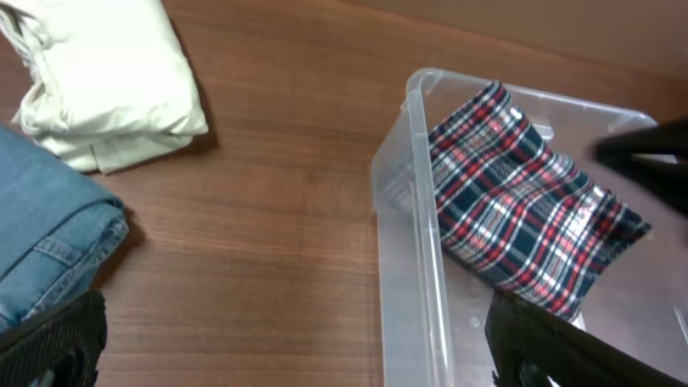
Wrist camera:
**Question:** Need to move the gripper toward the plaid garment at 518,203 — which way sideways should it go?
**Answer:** right

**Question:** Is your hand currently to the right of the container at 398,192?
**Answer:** no

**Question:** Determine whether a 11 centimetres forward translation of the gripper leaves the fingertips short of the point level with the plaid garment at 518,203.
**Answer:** yes

